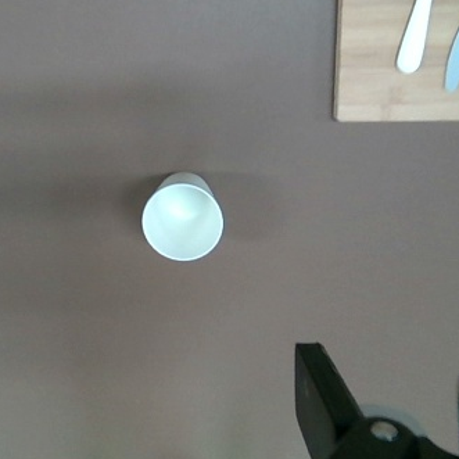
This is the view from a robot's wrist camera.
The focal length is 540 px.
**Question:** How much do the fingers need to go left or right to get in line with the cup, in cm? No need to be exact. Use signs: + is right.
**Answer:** 3

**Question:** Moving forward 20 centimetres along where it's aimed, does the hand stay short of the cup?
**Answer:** Yes

